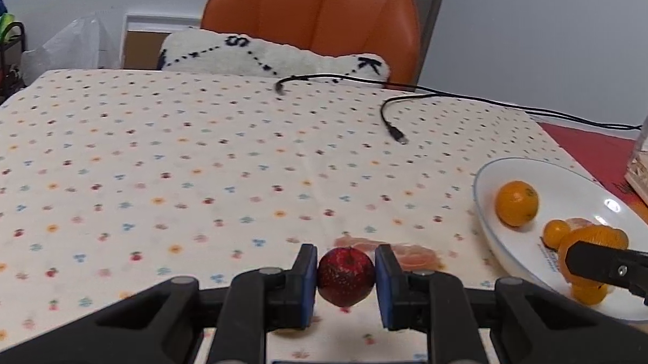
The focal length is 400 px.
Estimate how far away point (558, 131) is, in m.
0.61
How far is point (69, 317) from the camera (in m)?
0.16
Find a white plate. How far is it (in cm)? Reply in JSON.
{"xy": [566, 194], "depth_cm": 36.0}
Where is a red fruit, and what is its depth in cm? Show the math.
Location: (345, 271)
Endpoints: (346, 247), (346, 307)
Span in pixels = 307 - 247 = 60 px
Actual span ~ 2.2 cm
Depth = focal length * actual span / span in pixels = 400 * 2.2 / 60 = 14.7 cm
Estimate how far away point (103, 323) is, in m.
0.07
